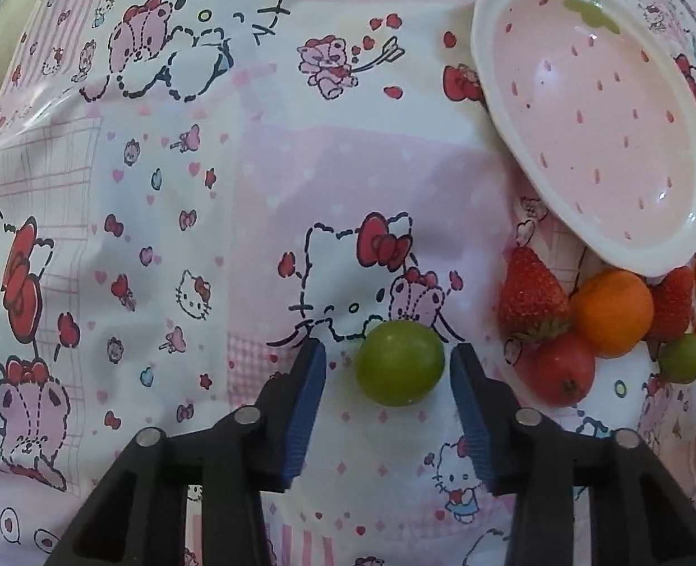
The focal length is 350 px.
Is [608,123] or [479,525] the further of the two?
[608,123]

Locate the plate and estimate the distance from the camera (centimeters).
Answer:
[502, 127], 12.0 centimeters

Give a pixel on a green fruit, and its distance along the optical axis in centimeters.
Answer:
(400, 363), 11.8 centimeters

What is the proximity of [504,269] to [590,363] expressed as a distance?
0.058m

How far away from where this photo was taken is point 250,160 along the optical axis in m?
0.119

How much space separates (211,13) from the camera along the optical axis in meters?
0.128

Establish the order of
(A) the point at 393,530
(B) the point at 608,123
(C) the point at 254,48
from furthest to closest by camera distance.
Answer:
1. (B) the point at 608,123
2. (C) the point at 254,48
3. (A) the point at 393,530

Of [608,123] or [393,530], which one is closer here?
[393,530]

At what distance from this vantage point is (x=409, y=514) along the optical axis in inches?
4.39

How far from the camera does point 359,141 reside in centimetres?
12.2

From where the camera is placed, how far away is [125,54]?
121 millimetres

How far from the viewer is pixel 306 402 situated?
0.316 ft

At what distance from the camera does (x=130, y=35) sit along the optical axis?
120mm

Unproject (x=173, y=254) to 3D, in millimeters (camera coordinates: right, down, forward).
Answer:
(-71, -10, 126)

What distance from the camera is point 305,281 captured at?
0.124m

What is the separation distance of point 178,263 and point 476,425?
0.120 m

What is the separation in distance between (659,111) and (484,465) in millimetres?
260

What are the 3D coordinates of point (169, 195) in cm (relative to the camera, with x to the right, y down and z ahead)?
(-7.2, -3.3, 12.1)

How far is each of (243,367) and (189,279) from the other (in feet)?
0.134
